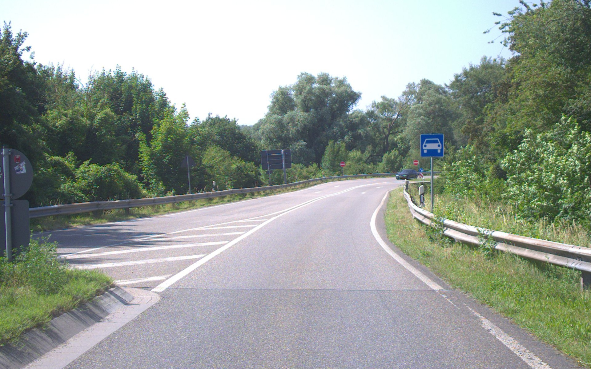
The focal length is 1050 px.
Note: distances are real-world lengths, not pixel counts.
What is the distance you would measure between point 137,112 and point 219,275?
58329 mm

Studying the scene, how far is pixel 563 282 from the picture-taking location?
12.4 meters

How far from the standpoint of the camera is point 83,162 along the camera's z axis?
5534 centimetres

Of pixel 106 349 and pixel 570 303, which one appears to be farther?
pixel 570 303

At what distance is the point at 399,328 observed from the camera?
34.1 ft

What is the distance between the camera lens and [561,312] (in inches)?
433

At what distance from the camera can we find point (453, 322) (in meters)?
10.9

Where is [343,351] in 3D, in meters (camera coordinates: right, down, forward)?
(0.42, 1.44, 8.95)

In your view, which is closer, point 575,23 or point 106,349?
point 106,349

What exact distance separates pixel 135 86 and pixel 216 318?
63.2 m

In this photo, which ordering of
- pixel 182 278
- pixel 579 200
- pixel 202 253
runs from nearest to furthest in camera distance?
pixel 182 278 → pixel 202 253 → pixel 579 200

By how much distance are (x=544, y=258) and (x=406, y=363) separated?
22.9 ft

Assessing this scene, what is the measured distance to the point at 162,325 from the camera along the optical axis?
1050 centimetres

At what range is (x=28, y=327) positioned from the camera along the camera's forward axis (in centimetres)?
886

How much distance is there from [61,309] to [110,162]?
5226 centimetres

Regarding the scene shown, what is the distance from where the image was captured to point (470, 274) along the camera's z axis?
14.8m

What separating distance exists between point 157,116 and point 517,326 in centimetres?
6374

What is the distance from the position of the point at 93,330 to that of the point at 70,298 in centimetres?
49

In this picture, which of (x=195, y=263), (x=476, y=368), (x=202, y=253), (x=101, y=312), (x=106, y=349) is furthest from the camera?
(x=202, y=253)

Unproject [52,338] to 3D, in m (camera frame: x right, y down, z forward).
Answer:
(-2.07, 1.34, 9.04)

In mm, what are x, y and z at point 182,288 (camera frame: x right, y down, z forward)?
(-1419, 1372, 13481)

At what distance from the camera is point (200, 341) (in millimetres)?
9407

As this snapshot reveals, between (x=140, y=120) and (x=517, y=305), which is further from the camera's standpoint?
(x=140, y=120)
